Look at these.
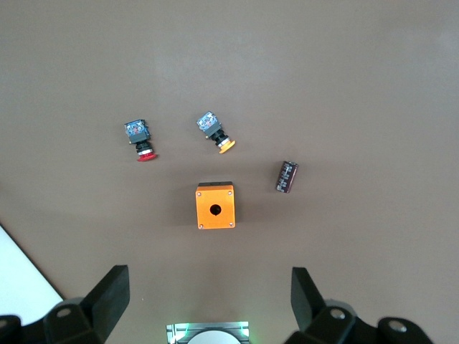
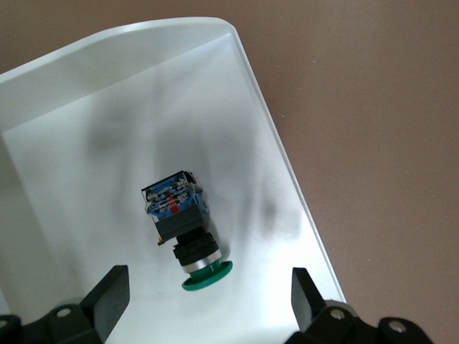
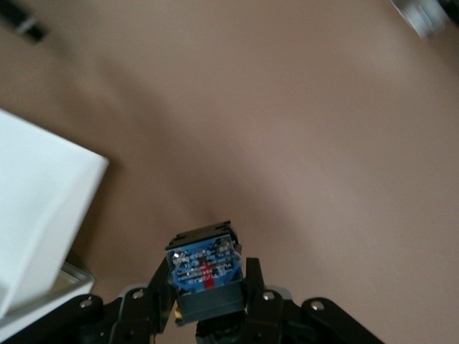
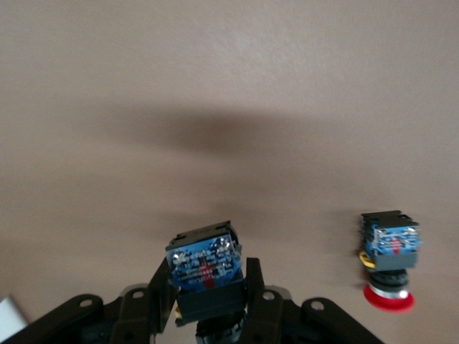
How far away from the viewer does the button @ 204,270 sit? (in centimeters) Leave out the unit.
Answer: 13.3
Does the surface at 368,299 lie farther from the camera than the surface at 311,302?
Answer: Yes.
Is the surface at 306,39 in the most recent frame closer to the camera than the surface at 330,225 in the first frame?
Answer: Yes.
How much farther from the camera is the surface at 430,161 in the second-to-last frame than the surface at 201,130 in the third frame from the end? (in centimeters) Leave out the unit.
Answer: 13.2
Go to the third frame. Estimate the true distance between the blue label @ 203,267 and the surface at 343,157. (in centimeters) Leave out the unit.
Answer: 28.6
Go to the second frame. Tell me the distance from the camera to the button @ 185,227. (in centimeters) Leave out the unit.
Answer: 18.6
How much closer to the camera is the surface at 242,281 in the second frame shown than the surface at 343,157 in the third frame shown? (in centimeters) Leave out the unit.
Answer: 15.1
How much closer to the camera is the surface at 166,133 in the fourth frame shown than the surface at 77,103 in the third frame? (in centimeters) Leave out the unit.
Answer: 20.3
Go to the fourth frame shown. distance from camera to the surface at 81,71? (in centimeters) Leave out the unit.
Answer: 21.7
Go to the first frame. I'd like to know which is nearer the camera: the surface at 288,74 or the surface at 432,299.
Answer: surface at 288,74
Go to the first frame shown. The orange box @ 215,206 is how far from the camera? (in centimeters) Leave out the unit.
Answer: 53.9
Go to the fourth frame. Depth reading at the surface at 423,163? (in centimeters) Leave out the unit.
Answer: 22.3
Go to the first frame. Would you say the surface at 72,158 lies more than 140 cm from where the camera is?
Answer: No.
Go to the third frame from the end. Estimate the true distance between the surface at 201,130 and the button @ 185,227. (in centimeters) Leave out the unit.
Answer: 7.4
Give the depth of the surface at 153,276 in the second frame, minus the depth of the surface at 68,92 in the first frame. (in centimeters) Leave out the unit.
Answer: -31.9
